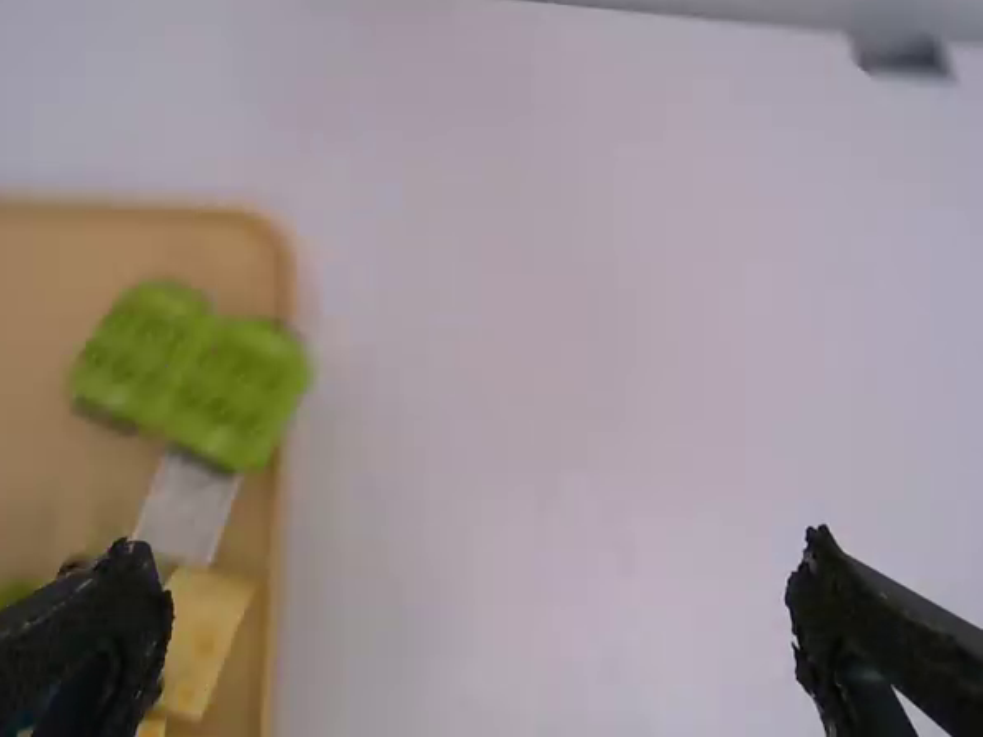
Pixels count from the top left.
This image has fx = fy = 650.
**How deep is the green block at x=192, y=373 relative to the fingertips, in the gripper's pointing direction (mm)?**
155 millimeters.

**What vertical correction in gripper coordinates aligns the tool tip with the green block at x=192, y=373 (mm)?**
49 millimeters down.

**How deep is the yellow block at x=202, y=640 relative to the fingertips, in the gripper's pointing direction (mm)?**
95 millimeters.

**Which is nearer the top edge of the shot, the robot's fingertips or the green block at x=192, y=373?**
The green block at x=192, y=373.

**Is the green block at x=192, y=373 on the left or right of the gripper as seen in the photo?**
Left.

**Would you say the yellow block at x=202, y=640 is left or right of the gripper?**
Left.

